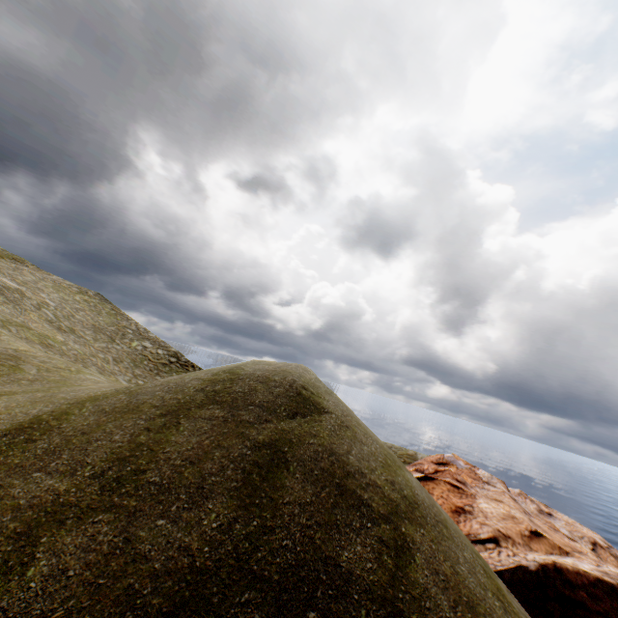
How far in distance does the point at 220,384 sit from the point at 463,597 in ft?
25.4

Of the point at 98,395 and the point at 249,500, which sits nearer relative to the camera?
the point at 249,500

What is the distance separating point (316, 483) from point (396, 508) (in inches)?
80.6

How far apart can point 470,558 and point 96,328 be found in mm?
34956

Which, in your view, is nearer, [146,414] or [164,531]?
[164,531]

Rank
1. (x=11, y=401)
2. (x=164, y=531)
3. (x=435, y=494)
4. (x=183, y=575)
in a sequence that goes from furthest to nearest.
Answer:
(x=435, y=494) → (x=11, y=401) → (x=164, y=531) → (x=183, y=575)

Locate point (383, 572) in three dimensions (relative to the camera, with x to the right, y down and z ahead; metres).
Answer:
(1.40, 4.91, 5.77)

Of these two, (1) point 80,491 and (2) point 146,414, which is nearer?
(1) point 80,491

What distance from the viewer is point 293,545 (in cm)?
570

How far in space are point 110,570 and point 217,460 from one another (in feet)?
8.11

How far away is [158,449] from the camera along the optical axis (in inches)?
283

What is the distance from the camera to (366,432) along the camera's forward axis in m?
9.96

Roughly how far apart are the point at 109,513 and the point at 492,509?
17.4 meters

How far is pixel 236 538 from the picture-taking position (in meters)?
5.61

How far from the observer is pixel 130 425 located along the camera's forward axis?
789 cm

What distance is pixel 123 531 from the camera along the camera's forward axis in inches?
215

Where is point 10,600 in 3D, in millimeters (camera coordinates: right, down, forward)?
(-4296, 4185, 4441)

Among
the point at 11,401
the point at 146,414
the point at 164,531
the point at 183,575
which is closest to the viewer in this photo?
the point at 183,575

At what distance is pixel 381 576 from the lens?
5.68m

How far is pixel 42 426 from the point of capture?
7738 mm

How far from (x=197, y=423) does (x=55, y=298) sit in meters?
31.6

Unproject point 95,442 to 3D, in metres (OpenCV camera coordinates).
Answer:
(-5.03, 3.15, 7.27)

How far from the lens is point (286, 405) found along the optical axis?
919 cm
